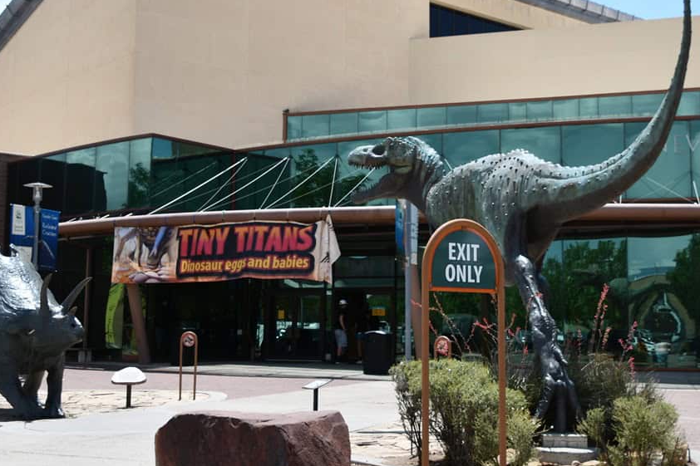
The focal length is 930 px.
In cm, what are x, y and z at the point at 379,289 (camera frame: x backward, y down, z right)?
(-2557, 155, 81)

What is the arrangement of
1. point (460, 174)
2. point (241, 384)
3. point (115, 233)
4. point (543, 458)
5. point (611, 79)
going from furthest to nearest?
point (611, 79) > point (115, 233) > point (241, 384) > point (460, 174) > point (543, 458)

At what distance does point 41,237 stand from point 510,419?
60.3 feet

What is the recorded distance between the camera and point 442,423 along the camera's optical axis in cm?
815

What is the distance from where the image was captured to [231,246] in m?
23.2

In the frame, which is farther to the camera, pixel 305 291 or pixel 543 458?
pixel 305 291

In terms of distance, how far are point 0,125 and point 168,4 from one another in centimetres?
1294

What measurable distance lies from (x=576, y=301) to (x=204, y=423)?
1643 centimetres

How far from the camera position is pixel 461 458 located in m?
7.96

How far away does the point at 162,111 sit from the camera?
1201 inches

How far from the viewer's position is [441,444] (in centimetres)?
838

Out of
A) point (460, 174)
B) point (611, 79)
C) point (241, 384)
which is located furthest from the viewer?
point (611, 79)

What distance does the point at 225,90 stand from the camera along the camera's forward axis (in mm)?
32027

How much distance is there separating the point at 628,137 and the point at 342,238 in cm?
816

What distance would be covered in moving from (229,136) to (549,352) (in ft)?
80.1

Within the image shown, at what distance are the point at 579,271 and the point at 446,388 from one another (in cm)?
1507

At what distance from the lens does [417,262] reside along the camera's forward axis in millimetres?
19257

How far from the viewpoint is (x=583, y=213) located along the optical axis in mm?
10038

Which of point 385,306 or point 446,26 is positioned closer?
point 385,306

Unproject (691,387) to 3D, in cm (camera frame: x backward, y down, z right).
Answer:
(-1890, 314, 694)

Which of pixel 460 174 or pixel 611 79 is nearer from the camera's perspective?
pixel 460 174

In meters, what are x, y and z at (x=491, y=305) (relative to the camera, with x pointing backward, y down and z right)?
(-21.58, 1.67, 3.29)

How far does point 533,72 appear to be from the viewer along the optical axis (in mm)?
34696
